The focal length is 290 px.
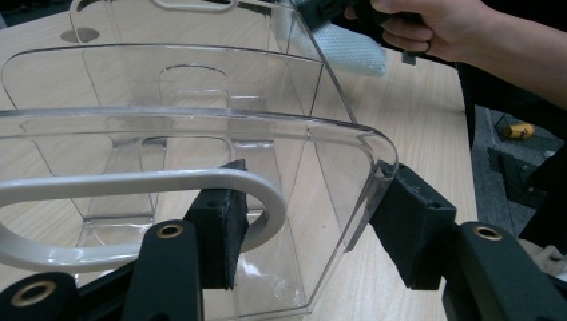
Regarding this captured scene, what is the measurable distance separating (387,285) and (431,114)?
244mm

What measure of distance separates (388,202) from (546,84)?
0.34 meters

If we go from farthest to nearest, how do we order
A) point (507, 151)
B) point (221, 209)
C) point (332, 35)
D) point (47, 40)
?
point (507, 151) > point (47, 40) > point (332, 35) > point (221, 209)

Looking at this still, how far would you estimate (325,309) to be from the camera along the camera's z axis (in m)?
0.18

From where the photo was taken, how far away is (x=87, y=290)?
0.06m

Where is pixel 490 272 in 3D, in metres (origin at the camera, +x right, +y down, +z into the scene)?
(0.039, 0.021, 0.055)

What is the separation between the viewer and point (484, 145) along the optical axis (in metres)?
1.48

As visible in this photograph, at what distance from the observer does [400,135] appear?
32.0 cm

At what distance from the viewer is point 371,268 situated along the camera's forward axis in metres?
0.20

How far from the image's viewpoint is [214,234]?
7.2cm

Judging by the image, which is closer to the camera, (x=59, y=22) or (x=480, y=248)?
(x=480, y=248)

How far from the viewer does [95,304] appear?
6.1 cm

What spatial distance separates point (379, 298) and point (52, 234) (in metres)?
0.22

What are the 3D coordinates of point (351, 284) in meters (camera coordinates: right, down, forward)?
(0.045, 0.083, 0.195)

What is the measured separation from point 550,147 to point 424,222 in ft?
6.57

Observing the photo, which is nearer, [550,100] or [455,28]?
[455,28]

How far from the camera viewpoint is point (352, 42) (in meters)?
0.27

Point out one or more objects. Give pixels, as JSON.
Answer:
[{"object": "organizer", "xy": [201, 86]}]
